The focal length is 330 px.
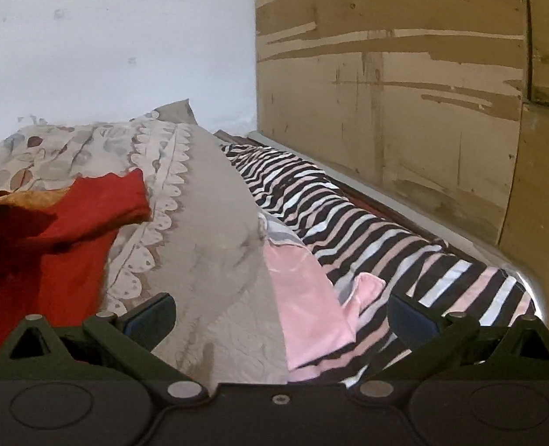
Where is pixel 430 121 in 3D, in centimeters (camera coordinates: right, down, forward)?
(31.6, -20.5, 58.9)

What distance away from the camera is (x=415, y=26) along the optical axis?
55.2cm

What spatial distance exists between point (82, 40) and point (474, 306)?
1.69 metres

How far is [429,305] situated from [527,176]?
0.32 meters

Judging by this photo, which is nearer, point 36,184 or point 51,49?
point 36,184

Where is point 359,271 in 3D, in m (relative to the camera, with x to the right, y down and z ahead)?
(0.095, 0.054, 0.355)

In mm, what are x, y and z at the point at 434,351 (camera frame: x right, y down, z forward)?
(39, 32, 69)

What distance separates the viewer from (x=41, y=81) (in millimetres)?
1159

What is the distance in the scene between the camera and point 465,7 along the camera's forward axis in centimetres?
42.3

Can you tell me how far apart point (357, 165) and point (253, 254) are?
1.976 ft

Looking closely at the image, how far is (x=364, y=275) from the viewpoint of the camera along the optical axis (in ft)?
1.11

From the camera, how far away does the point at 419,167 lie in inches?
25.57

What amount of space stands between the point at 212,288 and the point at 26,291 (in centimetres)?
19.3

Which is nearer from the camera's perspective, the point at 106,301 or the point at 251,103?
the point at 106,301

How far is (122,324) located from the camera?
0.302 feet

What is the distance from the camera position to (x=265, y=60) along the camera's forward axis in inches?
54.11

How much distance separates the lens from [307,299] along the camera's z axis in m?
0.30

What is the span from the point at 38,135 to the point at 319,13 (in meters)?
0.89

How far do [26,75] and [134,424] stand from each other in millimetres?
1743

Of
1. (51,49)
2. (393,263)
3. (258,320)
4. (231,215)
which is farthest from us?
(51,49)

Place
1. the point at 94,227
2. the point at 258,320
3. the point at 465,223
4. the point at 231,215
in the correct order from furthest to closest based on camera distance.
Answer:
1. the point at 465,223
2. the point at 231,215
3. the point at 94,227
4. the point at 258,320

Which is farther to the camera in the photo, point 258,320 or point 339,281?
point 339,281

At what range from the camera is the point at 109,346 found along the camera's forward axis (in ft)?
0.23
